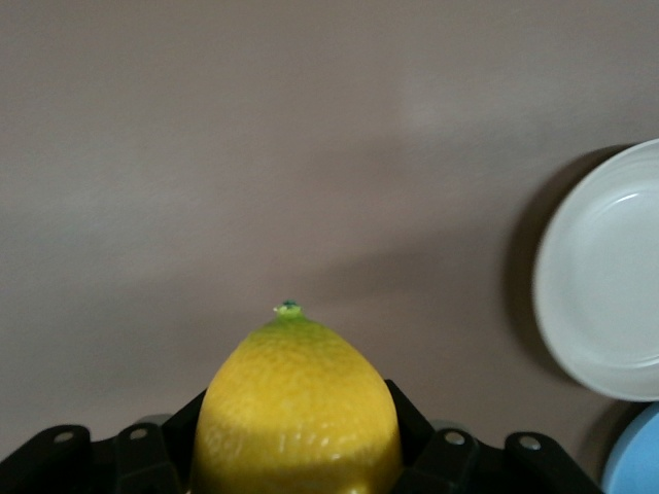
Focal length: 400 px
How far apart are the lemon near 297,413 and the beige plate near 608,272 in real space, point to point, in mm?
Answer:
293 mm
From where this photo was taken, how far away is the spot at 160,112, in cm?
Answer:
26.9 cm
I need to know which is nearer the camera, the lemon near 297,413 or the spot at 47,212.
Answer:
The lemon near 297,413
